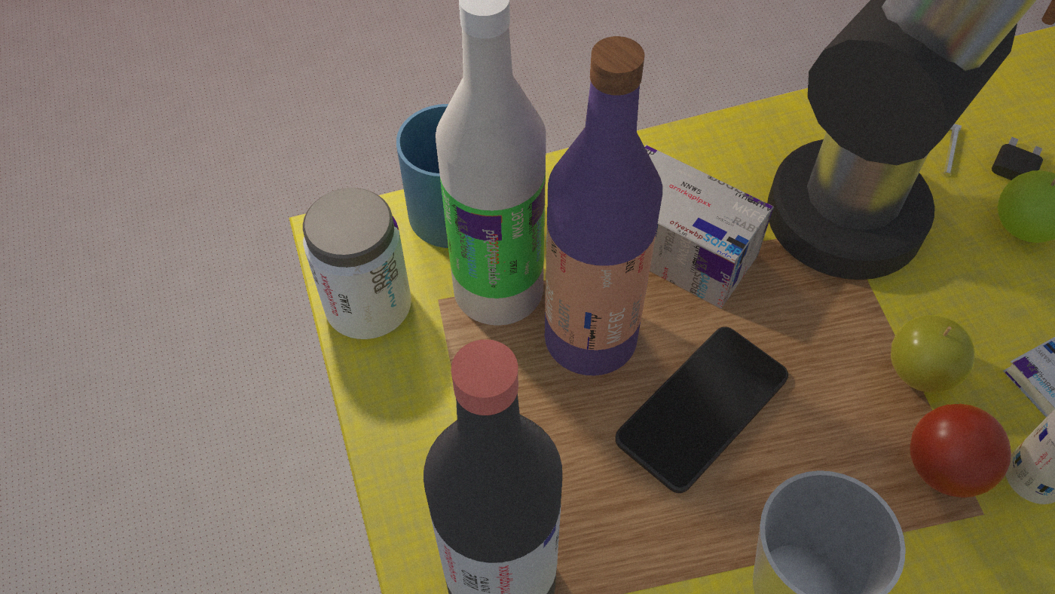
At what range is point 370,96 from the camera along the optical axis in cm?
204.4

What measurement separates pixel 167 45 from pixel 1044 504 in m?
1.959

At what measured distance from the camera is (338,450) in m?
1.596

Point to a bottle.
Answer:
(493, 176)

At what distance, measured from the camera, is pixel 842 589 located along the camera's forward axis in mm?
674

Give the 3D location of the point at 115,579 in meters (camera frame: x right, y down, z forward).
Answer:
(-0.622, 0.426, 1.479)

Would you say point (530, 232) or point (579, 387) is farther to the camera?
point (579, 387)

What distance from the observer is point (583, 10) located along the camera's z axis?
7.184ft

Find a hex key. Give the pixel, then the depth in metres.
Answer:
(952, 149), 0.905 metres

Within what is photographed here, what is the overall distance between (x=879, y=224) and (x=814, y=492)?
273 millimetres

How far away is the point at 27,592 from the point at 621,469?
3.753 ft

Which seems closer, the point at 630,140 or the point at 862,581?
the point at 630,140

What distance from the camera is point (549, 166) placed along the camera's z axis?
90.3 cm

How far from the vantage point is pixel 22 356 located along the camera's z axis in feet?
5.567

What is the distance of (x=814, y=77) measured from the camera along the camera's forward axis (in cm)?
70.8

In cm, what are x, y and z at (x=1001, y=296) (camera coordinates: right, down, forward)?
(39.8, 0.0, 82.1)

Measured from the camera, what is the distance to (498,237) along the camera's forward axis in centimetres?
70.8

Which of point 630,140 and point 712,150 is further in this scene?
point 712,150

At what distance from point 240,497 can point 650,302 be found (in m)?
0.973
